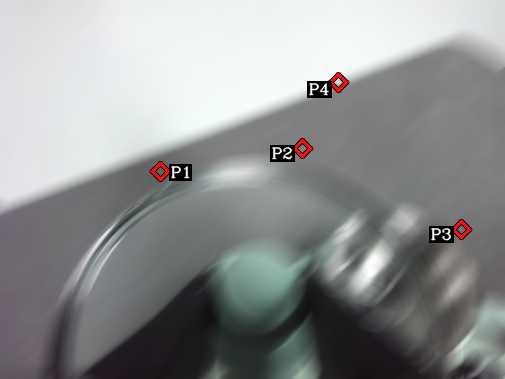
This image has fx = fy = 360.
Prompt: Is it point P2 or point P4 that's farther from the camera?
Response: point P4

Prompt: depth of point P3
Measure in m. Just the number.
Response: 0.569

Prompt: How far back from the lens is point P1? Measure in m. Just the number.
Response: 0.617

